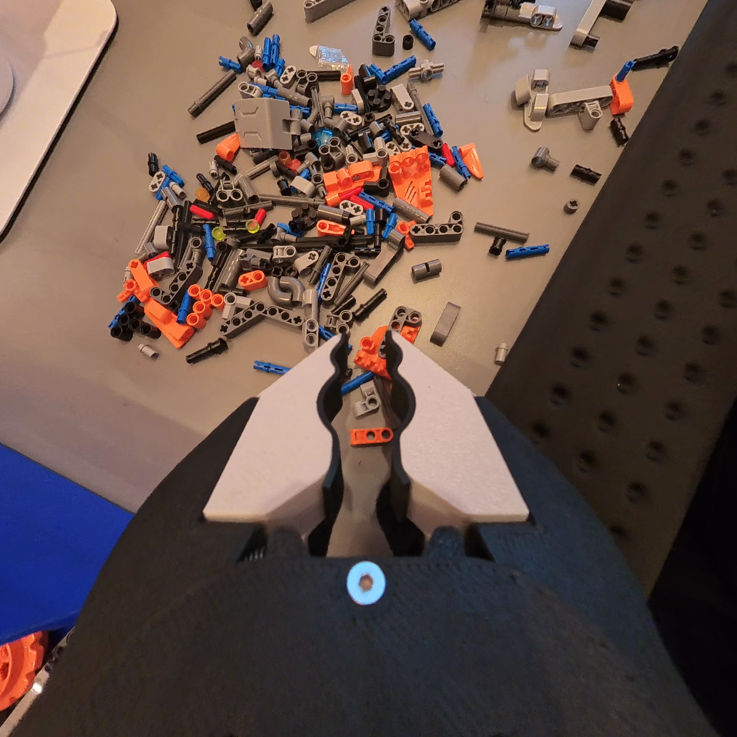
Distance of the point at 77,2 from the lens? I need it in cm. Roughly is fine. 24
distance from camera to the point at 280,57? I need it in cm. Roughly is fine. 22
Could you estimate how far the point at 450,38 is from the camera? I need it in cm. Roughly is fine. 22
The point at 191,88 — depth? I need it in cm. Roughly is fine. 22
depth from camera for the point at 8,207
I need it in cm. Roughly is fine. 21
What's the spatial distance between the point at 450,38 and the point at 77,2? I need it in cm. Roughly is fine. 28
Could you work out the distance between the point at 191,88 and the point at 280,57? I need it in cm. Roughly is fine. 7
